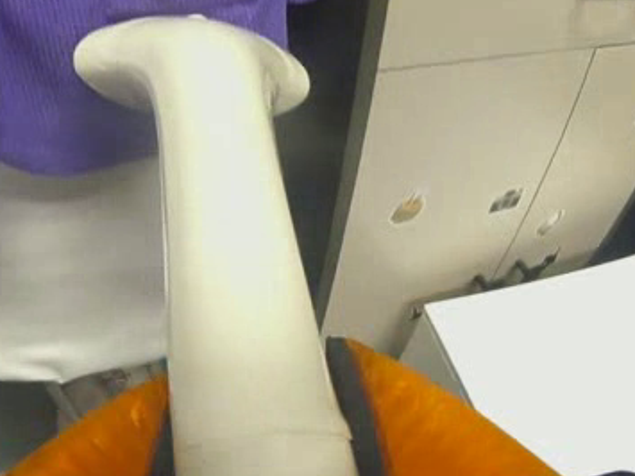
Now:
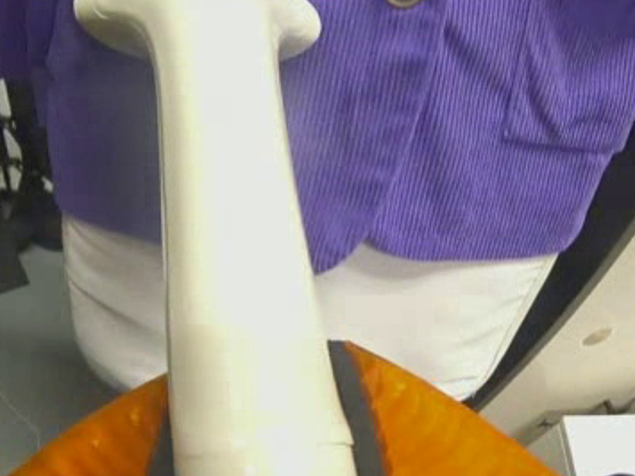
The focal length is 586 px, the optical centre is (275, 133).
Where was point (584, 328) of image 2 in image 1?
[385, 203]
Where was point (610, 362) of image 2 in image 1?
[452, 233]
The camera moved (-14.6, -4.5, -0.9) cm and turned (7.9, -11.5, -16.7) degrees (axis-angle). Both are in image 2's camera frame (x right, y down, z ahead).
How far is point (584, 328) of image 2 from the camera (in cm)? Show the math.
In image 1: (385, 203)
Lens distortion: too large to triangulate
Depth: about 52.9 cm
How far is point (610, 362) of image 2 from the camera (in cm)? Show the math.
In image 1: (452, 233)
Lens distortion: too large to triangulate
Depth: about 58.8 cm
